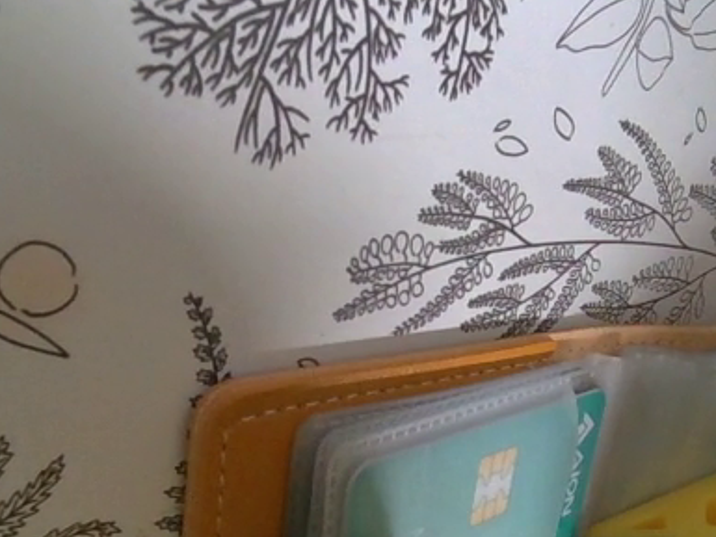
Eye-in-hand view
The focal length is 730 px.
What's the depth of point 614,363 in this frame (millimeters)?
115 mm
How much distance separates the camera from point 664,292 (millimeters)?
132 mm
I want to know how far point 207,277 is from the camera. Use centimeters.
7.6 cm
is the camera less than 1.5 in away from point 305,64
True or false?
false
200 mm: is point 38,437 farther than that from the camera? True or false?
false
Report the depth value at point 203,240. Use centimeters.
7.5 cm
